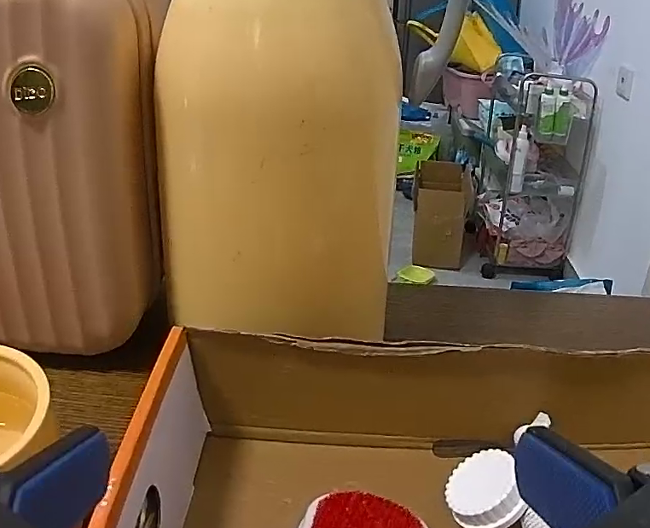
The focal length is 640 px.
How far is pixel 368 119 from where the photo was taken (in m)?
0.328

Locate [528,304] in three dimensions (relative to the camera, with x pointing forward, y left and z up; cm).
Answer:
(47.3, -15.6, -3.1)

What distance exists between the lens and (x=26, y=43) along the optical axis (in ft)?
0.915

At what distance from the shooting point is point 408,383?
0.314m

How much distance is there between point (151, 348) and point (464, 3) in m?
0.283

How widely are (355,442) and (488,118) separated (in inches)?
80.38

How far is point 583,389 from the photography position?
12.33 inches

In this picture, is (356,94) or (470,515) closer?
(470,515)

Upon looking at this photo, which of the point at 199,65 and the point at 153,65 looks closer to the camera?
the point at 199,65

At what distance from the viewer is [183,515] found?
27.9 cm

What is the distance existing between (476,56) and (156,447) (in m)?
2.367

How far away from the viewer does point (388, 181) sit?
366 millimetres

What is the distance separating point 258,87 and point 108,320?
16.2 cm

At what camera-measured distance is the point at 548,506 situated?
0.390 ft

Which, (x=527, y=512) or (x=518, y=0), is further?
(x=518, y=0)

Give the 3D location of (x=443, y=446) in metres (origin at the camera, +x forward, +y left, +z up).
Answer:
(0.328, -0.064, -0.097)

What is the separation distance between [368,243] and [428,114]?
8.047ft

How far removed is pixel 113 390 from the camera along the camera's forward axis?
36.4 cm

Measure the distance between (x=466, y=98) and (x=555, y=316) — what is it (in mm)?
2159

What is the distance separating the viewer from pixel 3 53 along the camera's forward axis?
0.919ft

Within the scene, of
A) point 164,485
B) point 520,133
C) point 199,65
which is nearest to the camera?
point 164,485

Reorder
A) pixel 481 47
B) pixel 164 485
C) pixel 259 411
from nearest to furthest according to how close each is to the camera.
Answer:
1. pixel 164 485
2. pixel 259 411
3. pixel 481 47

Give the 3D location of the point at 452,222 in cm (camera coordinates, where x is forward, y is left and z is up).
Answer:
(206.4, -41.8, 13.8)
